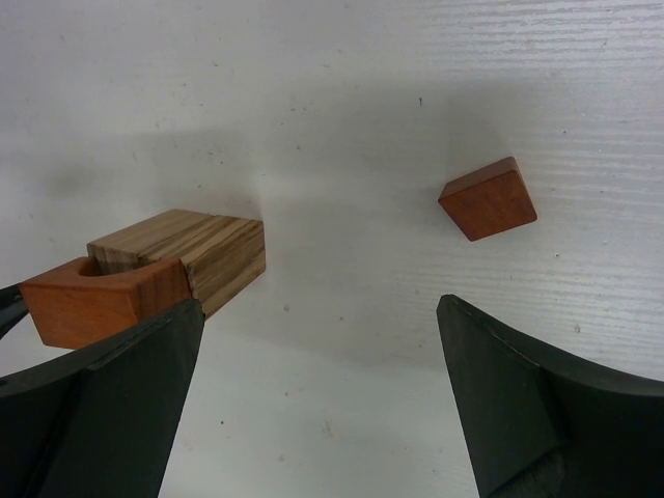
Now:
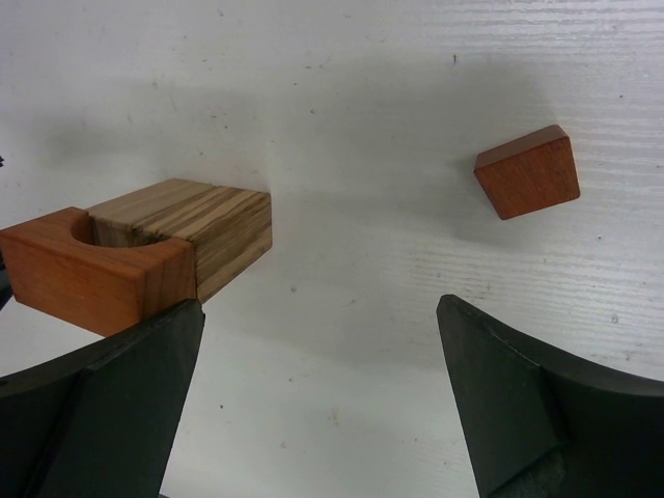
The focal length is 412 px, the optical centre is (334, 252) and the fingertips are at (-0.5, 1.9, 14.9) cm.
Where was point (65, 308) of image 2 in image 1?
[81, 338]
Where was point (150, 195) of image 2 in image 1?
[154, 226]
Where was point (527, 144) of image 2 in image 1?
[482, 176]
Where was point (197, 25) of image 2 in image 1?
[195, 74]
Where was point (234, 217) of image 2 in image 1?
[230, 244]
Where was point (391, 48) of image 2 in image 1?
[366, 92]
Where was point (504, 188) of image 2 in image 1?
[467, 214]
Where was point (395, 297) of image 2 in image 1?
[380, 313]
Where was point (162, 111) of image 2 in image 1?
[164, 149]
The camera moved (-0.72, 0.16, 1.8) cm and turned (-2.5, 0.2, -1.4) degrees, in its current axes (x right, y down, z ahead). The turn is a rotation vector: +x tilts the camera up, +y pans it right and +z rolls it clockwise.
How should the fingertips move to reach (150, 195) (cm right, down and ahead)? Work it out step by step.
Match in image 1: (154, 226)
Lens distortion: small
Without the rotation = (154, 226) rotated by (2.5, -0.2, 1.4) degrees = (152, 203)
Disparity in y = 203 - 195 = 8 px, too small to triangulate
Estimated depth ≈ 18.9 cm
Right of the camera = (x - centre x) * depth / focal length = (150 - 334) * 18.9 / 412 = -8.4 cm
Down from the camera = (y - centre y) * depth / focal length = (195 - 252) * 18.9 / 412 = -2.6 cm
From the fingertips = (right, down, depth) - fingertips = (-8.4, -2.6, 18.9) - (-0.5, 1.9, 14.9) = (-7.9, -4.5, 4.0) cm
Would closing now pinch that exact spot? no
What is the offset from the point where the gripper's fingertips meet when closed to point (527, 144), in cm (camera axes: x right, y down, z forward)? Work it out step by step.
Match in image 1: (482, 176)
Lens distortion: small
Without the rotation = (482, 176) rotated by (2.5, -0.2, 1.4) degrees = (484, 161)
Disparity in x = 484 - 527 = -43 px
Pixels from centre = 484 - 334 = 150 px
Depth = (focal length * move right - pixels from centre * move ahead) / disparity = (412 * (-0.72) - 150 * 1.8) / (-43) = (-296.64 - 270) / (-43) = -566.64 / (-43) = 13.2 cm
Right of the camera = (x - centre x) * depth / focal length = (527 - 334) * 13.2 / 412 = 6.2 cm
Down from the camera = (y - centre y) * depth / focal length = (144 - 252) * 13.2 / 412 = -3.5 cm
From the fingertips = (right, down, depth) - fingertips = (6.2, -3.5, 13.2) - (-0.5, 1.9, 14.9) = (6.7, -5.4, -1.7) cm
Would closing now pinch that exact spot? no
